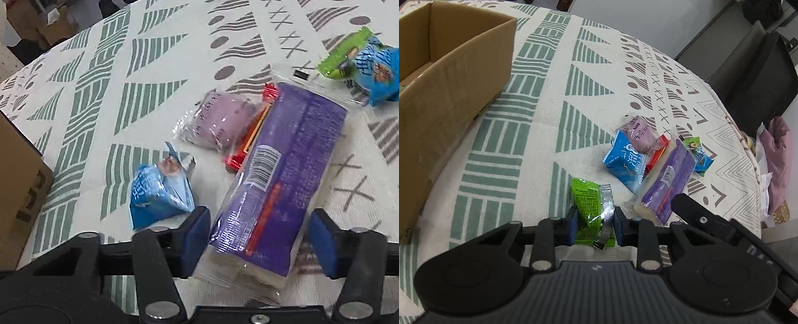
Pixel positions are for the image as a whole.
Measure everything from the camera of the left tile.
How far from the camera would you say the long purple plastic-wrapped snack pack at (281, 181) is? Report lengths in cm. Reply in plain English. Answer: The long purple plastic-wrapped snack pack at (281, 181) has a depth from the camera of 13.9 centimetres.
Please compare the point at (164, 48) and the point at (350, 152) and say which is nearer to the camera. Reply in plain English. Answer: Of the point at (164, 48) and the point at (350, 152), the shallower in depth is the point at (350, 152).
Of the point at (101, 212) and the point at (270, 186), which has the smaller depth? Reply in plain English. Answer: Comparing how far the point at (101, 212) and the point at (270, 186) are from the camera, the nearer is the point at (270, 186).
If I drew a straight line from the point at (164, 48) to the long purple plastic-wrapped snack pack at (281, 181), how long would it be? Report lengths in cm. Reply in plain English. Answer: The point at (164, 48) and the long purple plastic-wrapped snack pack at (281, 181) are 25.4 centimetres apart.
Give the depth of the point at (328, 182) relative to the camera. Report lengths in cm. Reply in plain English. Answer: The camera sees the point at (328, 182) at a depth of 17.4 centimetres.
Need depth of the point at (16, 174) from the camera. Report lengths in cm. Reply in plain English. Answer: In this image, the depth of the point at (16, 174) is roughly 25.3 centimetres.
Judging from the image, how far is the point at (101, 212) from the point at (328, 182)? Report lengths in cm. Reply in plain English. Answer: From the point at (101, 212) to the point at (328, 182) it is 15.9 centimetres.
